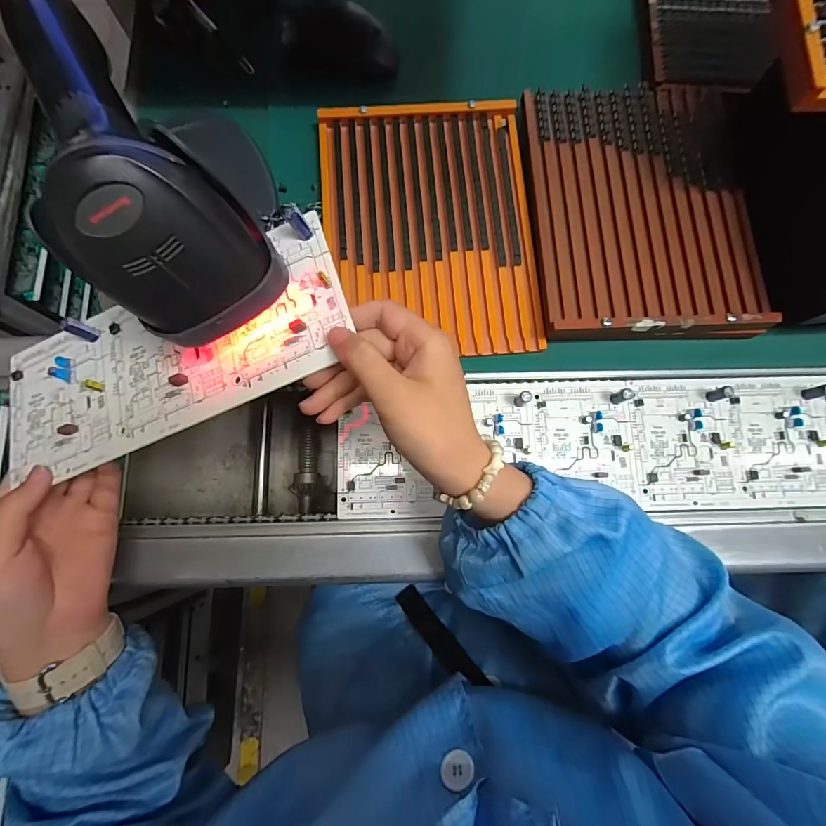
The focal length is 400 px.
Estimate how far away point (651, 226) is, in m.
0.340
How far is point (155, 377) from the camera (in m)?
0.256
